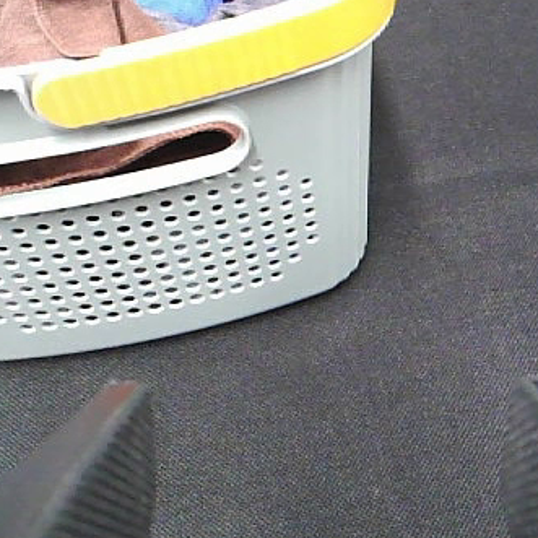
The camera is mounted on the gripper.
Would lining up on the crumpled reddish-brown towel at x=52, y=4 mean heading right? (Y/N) N
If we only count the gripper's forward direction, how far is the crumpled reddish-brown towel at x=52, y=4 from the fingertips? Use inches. 13 inches
